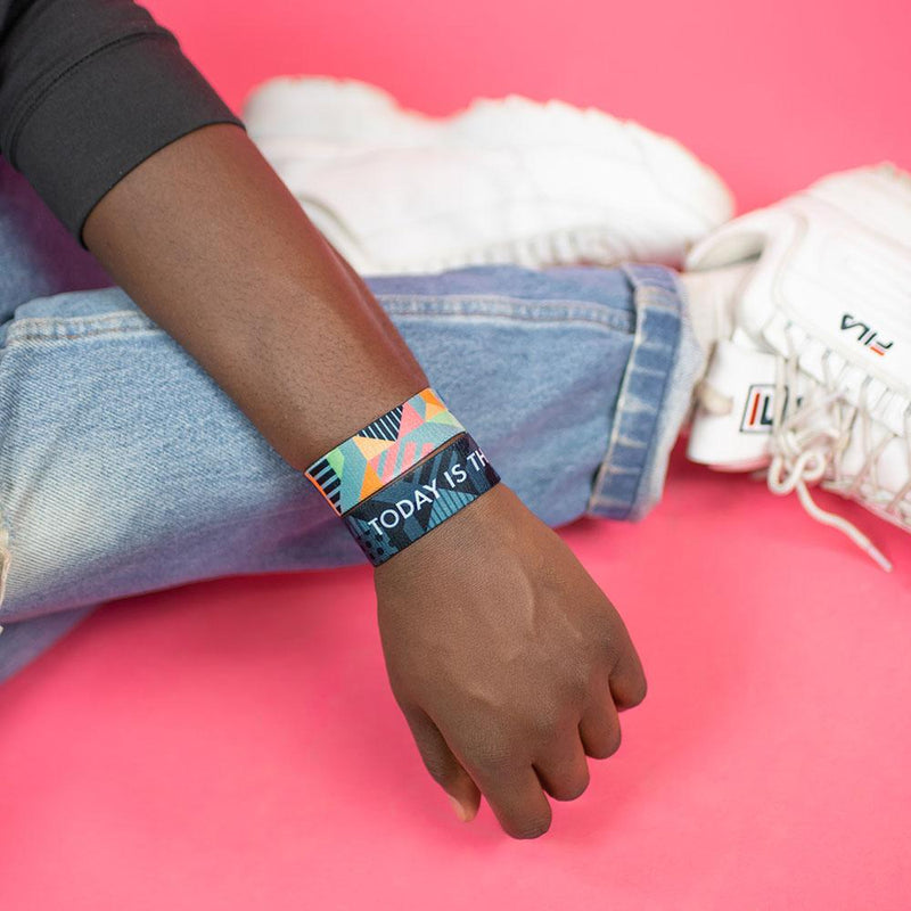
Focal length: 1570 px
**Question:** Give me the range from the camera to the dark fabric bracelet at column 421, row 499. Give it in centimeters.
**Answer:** 61.8 cm

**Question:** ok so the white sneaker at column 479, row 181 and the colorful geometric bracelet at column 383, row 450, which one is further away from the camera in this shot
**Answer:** The white sneaker

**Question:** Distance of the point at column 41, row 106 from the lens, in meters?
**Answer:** 0.650 m

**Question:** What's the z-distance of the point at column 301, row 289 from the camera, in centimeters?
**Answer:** 63.8 cm

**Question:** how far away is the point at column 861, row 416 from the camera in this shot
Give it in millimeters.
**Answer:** 785 mm

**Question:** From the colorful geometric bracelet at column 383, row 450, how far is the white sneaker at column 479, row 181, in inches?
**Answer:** 13.8 in

